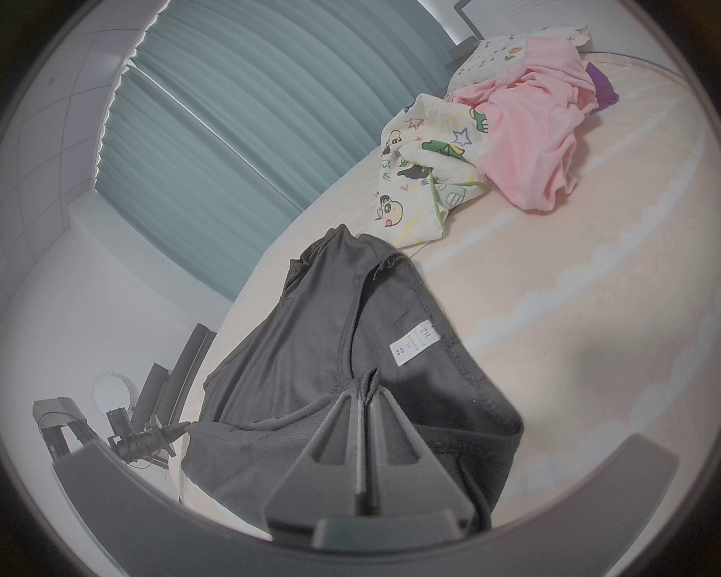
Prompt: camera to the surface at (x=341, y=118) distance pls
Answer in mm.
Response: Approx. 1097 millimetres.

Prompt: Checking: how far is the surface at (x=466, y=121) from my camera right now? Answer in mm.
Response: Approx. 146 millimetres.

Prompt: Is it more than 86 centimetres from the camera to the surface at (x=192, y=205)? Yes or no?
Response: Yes.

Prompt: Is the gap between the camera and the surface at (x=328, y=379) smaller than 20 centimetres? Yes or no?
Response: Yes.

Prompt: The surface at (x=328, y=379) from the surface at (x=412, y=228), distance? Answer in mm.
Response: Approx. 151 millimetres.

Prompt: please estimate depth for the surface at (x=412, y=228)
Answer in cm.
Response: Approx. 17.3 centimetres.

